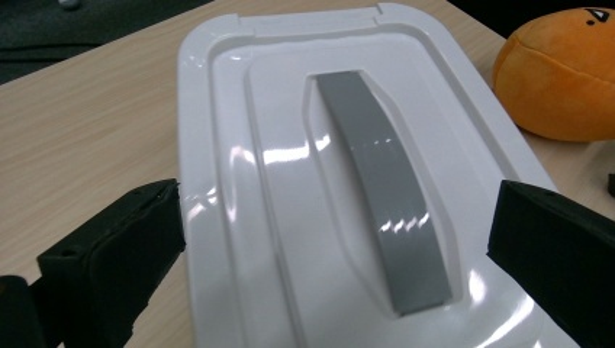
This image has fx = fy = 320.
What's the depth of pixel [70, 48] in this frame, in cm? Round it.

~121 cm.

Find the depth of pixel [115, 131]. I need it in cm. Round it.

~30 cm.

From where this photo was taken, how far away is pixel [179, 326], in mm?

~227 mm.

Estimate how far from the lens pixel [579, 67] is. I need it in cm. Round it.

~27 cm.

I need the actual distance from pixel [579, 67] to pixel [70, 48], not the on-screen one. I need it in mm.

~1537 mm.

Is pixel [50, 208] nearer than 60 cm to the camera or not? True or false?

True.

